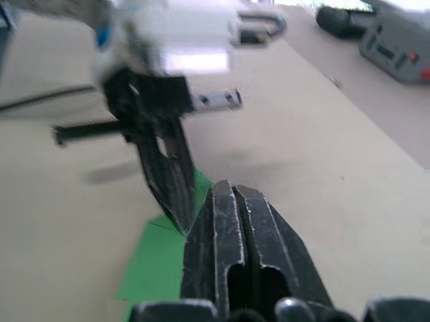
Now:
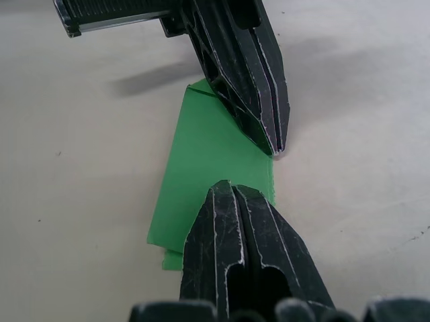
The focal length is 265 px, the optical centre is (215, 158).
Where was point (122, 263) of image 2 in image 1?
out of view
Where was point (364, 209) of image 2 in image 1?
out of view
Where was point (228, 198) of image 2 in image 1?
on the gripper
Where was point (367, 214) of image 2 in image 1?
out of view
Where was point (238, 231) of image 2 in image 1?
on the gripper
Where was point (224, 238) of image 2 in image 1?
on the gripper
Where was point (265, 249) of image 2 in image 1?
on the gripper
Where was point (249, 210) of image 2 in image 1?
on the gripper
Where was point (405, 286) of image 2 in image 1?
out of view
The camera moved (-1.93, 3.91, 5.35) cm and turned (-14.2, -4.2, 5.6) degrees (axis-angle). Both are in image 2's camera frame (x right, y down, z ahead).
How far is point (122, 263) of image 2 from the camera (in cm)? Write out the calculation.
In image 1: out of view, so can't triangulate
Estimated depth: about 9.6 cm
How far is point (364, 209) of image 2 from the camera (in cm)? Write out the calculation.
In image 1: out of view, so can't triangulate
Estimated depth: about 10.3 cm
